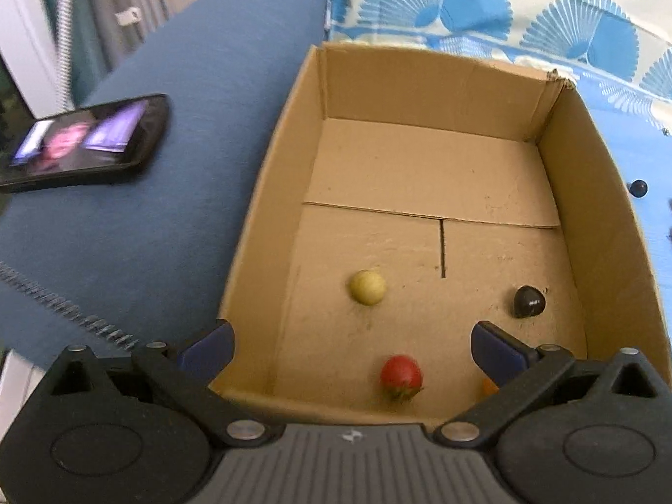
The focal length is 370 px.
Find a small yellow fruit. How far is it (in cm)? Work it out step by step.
Position in the image: (366, 285)
Endpoints: (348, 288), (386, 288)
Apparent span = 386 - 348 = 38 px
True span ≈ 2.9 cm
Distance = focal length × true span / apparent span = 370 × 2.9 / 38 = 28.2 cm
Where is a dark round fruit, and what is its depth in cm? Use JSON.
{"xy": [527, 302], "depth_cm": 27.2}
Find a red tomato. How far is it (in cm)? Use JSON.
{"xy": [402, 375], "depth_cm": 23.8}
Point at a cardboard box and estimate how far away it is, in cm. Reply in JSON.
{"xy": [467, 178], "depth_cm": 37.1}
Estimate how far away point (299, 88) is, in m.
0.295
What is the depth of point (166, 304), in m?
0.197
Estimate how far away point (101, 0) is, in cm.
46.6
